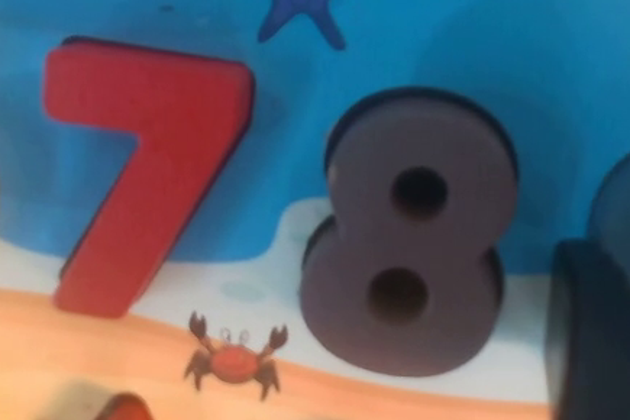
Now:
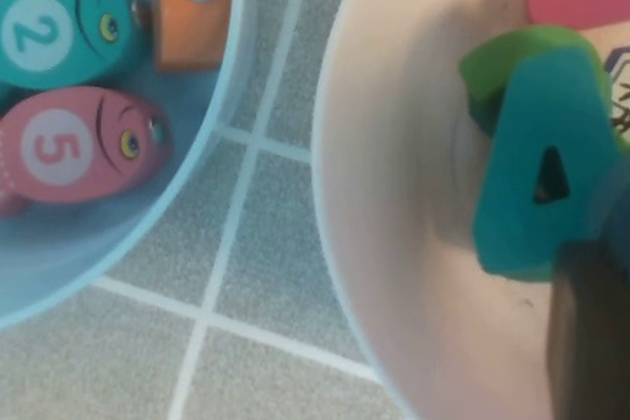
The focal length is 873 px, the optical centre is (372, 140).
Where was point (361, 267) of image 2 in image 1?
out of view
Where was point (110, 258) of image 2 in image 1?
out of view
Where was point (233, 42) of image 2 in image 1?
out of view
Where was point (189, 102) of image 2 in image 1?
out of view
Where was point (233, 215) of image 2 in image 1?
out of view
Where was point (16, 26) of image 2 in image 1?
out of view
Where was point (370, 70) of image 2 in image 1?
out of view
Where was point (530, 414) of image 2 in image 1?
out of view
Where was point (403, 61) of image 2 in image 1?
out of view
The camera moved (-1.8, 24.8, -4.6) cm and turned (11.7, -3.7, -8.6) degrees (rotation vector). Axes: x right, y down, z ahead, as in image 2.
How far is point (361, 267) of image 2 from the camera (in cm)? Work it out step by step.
In image 1: out of view, so can't triangulate
Estimated depth ≈ 14.0 cm
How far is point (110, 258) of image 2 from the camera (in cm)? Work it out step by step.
In image 1: out of view, so can't triangulate
Estimated depth ≈ 14.0 cm
